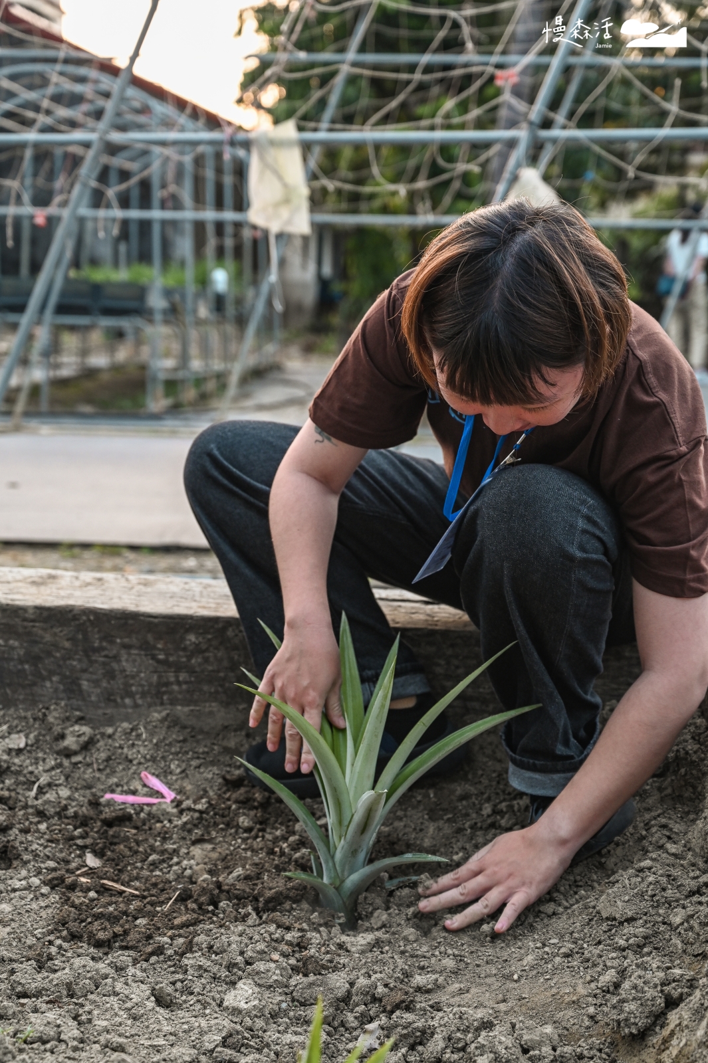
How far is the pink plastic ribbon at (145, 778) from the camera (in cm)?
148.2
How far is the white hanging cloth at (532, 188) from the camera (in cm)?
322.3
